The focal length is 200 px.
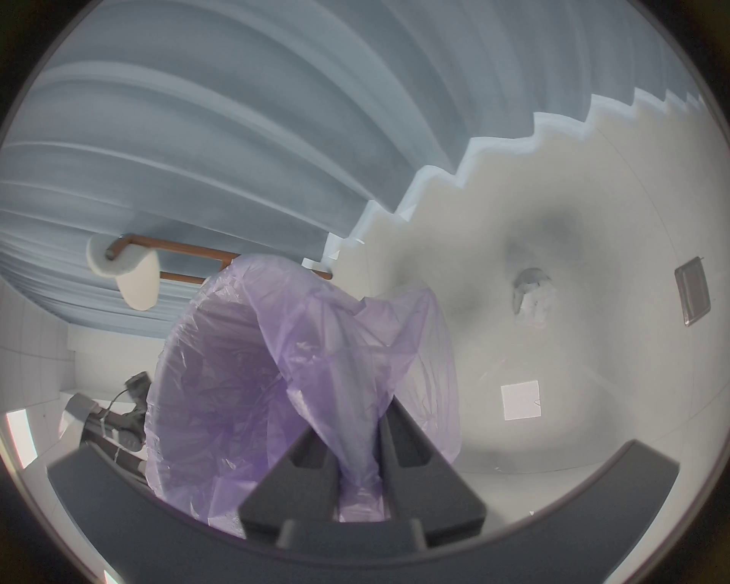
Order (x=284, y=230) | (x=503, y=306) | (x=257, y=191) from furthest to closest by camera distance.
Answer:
1. (x=284, y=230)
2. (x=257, y=191)
3. (x=503, y=306)

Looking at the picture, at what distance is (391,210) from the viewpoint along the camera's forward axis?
554mm

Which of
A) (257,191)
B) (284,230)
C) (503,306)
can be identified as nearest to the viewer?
(503,306)

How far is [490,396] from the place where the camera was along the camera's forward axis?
0.35 metres

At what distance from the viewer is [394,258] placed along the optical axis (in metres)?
0.59

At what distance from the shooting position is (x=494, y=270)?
387 mm

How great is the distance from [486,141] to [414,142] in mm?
207

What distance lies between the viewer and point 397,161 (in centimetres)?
46.9

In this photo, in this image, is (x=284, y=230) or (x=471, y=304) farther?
(x=284, y=230)

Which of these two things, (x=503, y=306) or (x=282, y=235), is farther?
(x=282, y=235)

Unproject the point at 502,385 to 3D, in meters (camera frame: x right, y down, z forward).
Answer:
(0.289, 0.195, 0.335)

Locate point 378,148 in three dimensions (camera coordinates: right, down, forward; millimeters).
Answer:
(36, -354, 418)

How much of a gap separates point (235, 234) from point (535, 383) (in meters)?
0.88

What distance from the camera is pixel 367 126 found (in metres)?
0.37

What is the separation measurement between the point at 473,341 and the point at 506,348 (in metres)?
0.07

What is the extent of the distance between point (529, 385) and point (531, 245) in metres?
0.29

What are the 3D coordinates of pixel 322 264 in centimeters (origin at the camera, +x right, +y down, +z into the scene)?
(-18.2, -12.3, 85.3)

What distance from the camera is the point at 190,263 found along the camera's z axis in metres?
0.66

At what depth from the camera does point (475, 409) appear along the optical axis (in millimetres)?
362

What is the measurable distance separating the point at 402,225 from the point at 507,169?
336 millimetres

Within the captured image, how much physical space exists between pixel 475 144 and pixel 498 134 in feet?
0.23

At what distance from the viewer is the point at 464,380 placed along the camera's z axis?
1.299 ft

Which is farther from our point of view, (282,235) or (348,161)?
(282,235)
